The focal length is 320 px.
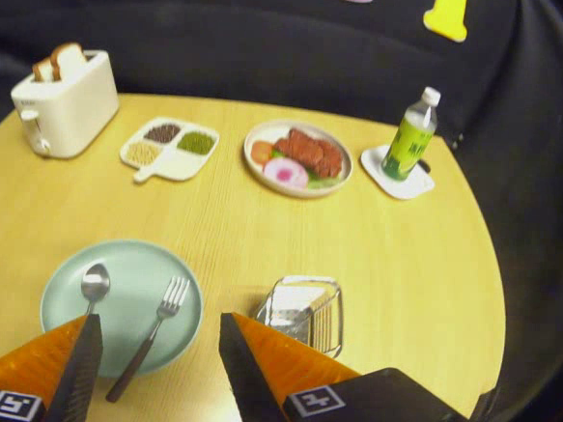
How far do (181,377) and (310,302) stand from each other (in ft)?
0.587

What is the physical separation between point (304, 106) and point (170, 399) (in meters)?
0.752

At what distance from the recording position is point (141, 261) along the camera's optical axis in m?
0.384

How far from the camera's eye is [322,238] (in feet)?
1.580

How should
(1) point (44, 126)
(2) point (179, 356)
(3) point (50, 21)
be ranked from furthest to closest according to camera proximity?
(3) point (50, 21)
(1) point (44, 126)
(2) point (179, 356)

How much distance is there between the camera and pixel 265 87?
72.5 cm

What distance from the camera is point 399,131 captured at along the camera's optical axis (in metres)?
0.516

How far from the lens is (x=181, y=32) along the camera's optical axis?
0.582 m

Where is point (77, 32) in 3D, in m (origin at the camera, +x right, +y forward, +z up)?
(-0.445, 0.531, 0.510)

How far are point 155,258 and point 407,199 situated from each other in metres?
0.454

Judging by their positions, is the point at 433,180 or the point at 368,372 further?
the point at 433,180

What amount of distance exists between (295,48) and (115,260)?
625 millimetres

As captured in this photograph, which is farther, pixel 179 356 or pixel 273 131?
pixel 273 131

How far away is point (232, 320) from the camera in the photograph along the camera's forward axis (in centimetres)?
14.3

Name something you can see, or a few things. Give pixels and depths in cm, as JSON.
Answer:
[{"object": "pale green plate", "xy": [139, 286], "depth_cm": 36.2}, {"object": "table", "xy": [406, 299], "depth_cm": 42.7}, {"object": "white coaster", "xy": [398, 180], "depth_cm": 58.0}, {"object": "fork", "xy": [154, 334], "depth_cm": 32.0}, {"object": "spoon", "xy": [94, 286], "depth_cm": 33.7}, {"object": "green bottle", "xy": [410, 136], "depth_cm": 49.3}]

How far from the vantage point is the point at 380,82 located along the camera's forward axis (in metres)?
0.715

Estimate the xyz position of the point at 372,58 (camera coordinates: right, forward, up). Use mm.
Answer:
(253, 660, 395)

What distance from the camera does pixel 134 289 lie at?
35.7cm
